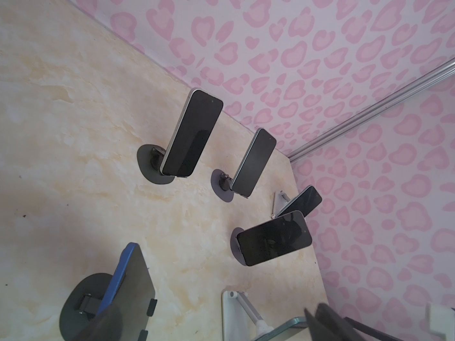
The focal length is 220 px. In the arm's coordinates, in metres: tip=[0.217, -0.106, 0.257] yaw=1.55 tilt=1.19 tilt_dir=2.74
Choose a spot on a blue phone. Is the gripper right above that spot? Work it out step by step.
Blue phone: at (119, 276)
Going straight down, the gripper lands at: (61, 333)
Gap right in the picture ≈ -0.003 m
Gap up in the picture ≈ 0.034 m
Picture right, in the arm's axes = (cos(yaw), sin(yaw)) = (cos(1.55), sin(1.55)) = (0.021, 1.000)
Picture up, in the arm's axes = (-sin(yaw), cos(yaw)) = (-1.000, 0.021)
Move = gap right · picture right + gap up · picture up = -0.003 · (0.021, 1.000) + 0.034 · (-1.000, 0.021) = (-0.034, -0.002) m
Goal = tip + move = (0.217, -0.106) + (-0.034, -0.002) = (0.183, -0.108) m
Length of the move = √((-0.034)² + (-0.002)²) = 0.034 m
Lined up (within 0.02 m)? 0.034 ≥ 0.02, so no
